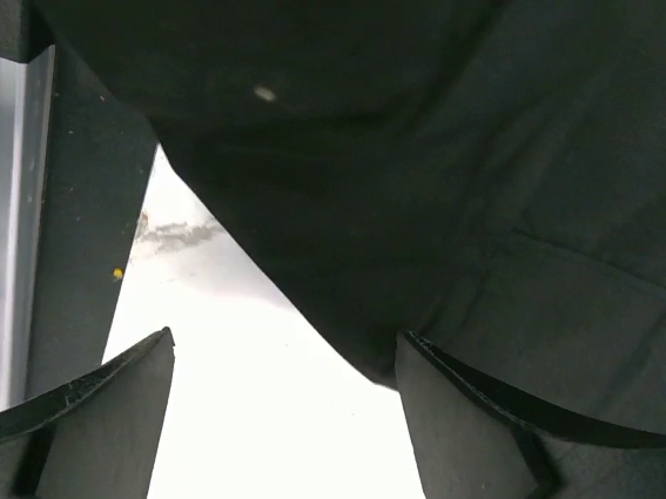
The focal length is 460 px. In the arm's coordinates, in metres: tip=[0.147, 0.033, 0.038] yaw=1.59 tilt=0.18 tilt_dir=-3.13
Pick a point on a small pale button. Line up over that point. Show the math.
Small pale button: pixel (263, 93)
Where the gripper would land: (282, 294)
Offset right in the picture ≈ -0.005 m
Offset up in the picture ≈ 0.071 m
Picture right, in the arm's axes = (cos(yaw), sin(yaw)) = (cos(1.59), sin(1.59)) = (-0.019, 1.000)
Picture up, in the arm's axes = (-sin(yaw), cos(yaw)) = (-1.000, -0.019)
Move = offset right · picture right + offset up · picture up = -0.005 · (-0.019, 1.000) + 0.071 · (-1.000, -0.019) = (-0.071, -0.006) m
Target = tip + move = (0.147, 0.033) + (-0.071, -0.006) = (0.076, 0.027) m
Distance to move = √((-0.071)² + (-0.006)²) = 0.071 m
Lined up already (within 0.02 m)? 0.071 ≥ 0.02, so no
